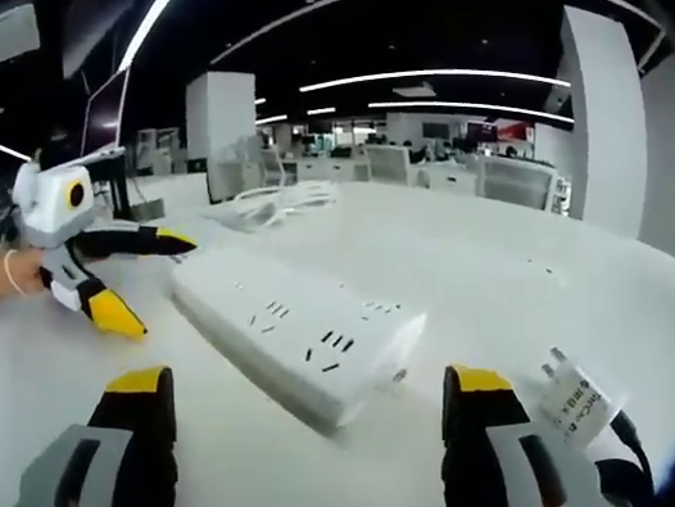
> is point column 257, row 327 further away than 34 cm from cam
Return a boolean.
false
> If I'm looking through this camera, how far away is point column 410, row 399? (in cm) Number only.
13.7
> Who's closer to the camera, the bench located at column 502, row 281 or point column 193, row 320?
point column 193, row 320
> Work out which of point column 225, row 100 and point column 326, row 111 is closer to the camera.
point column 225, row 100
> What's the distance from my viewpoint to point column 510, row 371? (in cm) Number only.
14.7
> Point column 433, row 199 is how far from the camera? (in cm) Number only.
72.7
